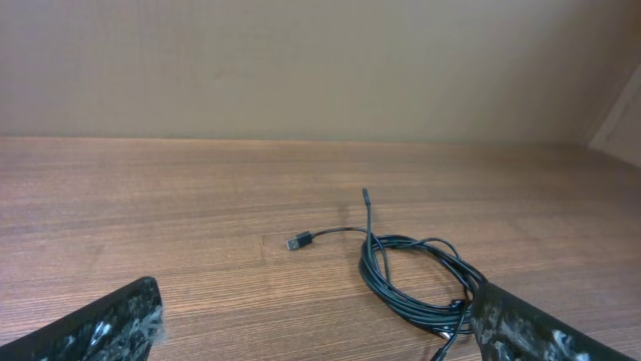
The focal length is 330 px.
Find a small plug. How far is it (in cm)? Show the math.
Position in the image: (301, 240)
Edges: (288, 245), (312, 236)
Apparent span = √((312 − 288)² + (245 − 236)²) = 26 px
Real span ≈ 3.0 cm
Depth = focal length × real span / apparent span = 330 × 3.0 / 26 = 38.1 cm
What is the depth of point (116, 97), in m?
0.530
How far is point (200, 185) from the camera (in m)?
0.458
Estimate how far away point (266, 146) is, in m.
0.598
